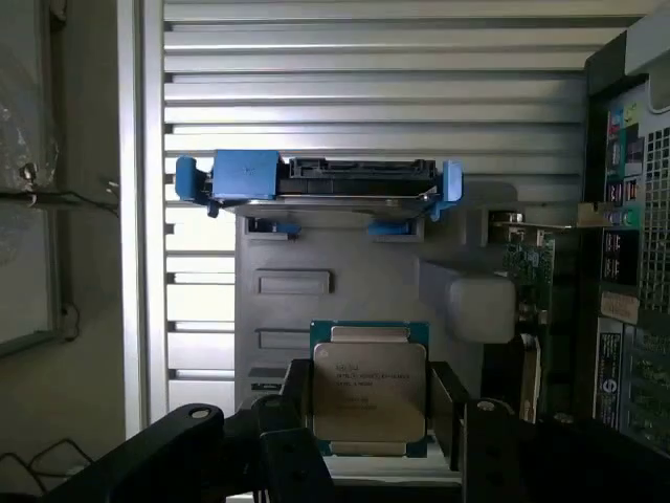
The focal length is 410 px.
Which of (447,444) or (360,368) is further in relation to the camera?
(360,368)

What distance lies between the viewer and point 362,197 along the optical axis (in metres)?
0.173

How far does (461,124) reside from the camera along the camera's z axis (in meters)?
0.320

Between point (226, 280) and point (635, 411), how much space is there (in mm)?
320

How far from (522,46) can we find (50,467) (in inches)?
61.57

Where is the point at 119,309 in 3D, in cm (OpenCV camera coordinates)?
(-61.5, 15.3, 117.5)

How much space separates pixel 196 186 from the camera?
16.7cm

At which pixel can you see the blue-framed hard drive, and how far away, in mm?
(320,181), 171 mm

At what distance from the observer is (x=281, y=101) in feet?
1.066

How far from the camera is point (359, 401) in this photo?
0.447 feet

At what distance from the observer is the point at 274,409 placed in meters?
0.101

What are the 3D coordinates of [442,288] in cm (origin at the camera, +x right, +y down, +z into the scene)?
(5.5, 1.6, 21.0)

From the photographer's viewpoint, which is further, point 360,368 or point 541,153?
point 541,153

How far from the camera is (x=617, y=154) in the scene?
0.935 feet

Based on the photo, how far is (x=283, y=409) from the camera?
10.1 centimetres

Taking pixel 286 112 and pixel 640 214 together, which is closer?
pixel 640 214

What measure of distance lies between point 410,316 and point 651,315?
0.153m

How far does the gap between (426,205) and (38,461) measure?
5.021 feet
